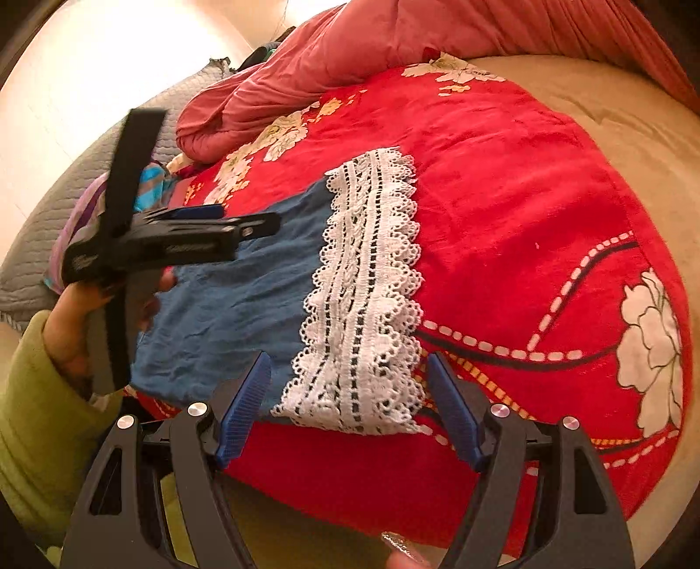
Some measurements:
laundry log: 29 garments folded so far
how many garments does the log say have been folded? the log says 29 garments have been folded.
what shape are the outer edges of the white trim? they're scalloped, with lots of little rounded bumps.
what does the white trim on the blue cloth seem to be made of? it looks like lace or crocheted thread.
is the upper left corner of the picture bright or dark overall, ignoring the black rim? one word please bright
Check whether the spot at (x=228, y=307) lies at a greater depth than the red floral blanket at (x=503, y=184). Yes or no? Yes.
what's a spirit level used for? it's used to check whether a surface is perfectly horizontal or vertical.
